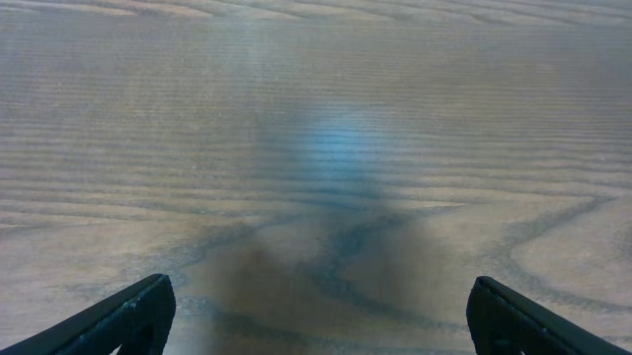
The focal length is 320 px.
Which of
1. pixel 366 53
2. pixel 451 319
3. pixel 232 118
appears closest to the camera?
pixel 451 319

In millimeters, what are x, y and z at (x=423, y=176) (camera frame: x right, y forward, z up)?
(71, 220, 1)

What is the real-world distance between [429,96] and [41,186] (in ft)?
0.891

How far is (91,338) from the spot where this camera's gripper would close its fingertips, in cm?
5.5

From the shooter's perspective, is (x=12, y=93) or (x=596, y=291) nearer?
(x=596, y=291)

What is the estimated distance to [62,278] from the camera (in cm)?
17.1

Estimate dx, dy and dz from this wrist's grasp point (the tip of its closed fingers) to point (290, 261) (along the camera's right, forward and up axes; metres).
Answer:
(-0.016, 0.091, -0.015)

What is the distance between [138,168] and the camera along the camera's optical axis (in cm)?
20.4

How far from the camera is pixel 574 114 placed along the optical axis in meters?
0.258

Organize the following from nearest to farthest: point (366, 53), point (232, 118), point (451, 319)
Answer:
point (451, 319), point (232, 118), point (366, 53)

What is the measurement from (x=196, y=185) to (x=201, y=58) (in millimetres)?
110

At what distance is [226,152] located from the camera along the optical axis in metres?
0.215

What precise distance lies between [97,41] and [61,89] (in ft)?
0.163

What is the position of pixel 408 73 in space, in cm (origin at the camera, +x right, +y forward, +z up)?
(7.3, 26.2, 8.6)

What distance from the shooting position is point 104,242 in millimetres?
182

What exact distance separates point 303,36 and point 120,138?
162 millimetres

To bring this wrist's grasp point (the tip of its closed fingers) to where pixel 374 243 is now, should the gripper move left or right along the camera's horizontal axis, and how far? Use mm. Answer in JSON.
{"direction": "right", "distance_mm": 35}

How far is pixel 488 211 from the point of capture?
0.212 meters

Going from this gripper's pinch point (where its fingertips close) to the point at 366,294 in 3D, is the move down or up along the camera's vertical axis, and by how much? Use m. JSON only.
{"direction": "down", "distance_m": 0.033}

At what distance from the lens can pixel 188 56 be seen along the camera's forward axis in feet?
0.817

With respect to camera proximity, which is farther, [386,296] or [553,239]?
[553,239]

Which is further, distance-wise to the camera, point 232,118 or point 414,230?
point 232,118

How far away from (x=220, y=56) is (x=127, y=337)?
0.736 feet

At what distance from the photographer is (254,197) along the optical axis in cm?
20.2

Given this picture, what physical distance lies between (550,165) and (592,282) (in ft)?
0.273

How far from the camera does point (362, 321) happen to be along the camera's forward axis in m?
0.176

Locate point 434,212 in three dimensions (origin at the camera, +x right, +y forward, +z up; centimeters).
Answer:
(7.5, 20.8, -2.3)
